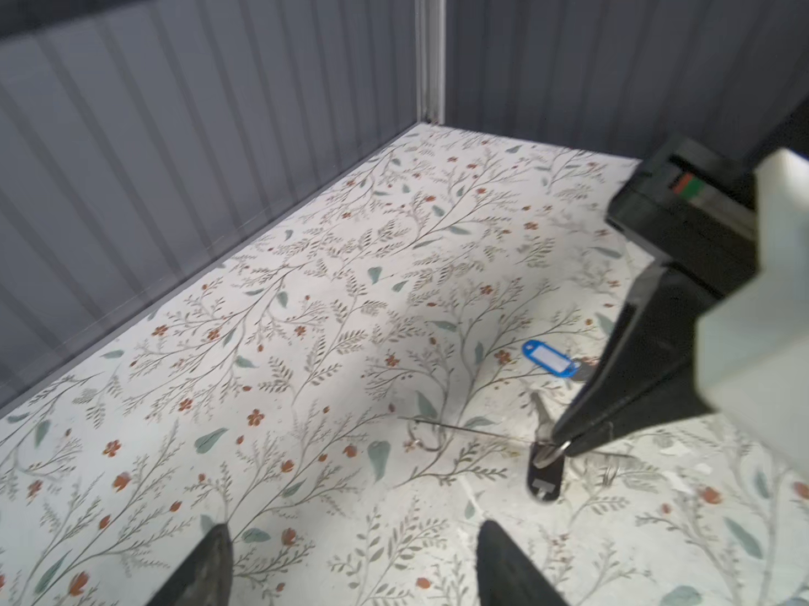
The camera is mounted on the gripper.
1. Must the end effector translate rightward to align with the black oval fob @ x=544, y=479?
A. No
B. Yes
B
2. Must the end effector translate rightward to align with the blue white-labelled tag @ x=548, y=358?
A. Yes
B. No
A
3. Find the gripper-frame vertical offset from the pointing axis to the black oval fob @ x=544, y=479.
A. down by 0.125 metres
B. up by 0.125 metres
A
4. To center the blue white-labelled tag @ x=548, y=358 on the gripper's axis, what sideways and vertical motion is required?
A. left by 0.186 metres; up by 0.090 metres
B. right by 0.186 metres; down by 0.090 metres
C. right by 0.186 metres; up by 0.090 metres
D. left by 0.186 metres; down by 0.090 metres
B
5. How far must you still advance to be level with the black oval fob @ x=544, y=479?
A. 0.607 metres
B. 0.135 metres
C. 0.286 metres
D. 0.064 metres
B
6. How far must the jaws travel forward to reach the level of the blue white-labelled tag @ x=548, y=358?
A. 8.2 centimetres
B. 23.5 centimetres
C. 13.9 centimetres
B
